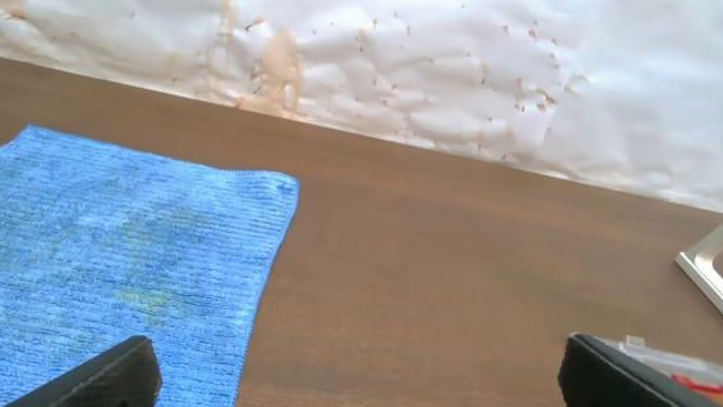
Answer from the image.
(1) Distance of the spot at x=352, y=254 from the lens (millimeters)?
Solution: It's roughly 383 mm from the lens.
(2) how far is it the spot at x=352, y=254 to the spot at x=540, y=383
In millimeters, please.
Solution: Roughly 180 mm.
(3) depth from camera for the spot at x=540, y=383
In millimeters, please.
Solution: 308 mm.
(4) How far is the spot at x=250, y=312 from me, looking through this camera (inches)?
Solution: About 11.7 in.
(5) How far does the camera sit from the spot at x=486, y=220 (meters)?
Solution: The spot at x=486, y=220 sits about 0.484 m away.
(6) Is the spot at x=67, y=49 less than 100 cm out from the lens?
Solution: Yes
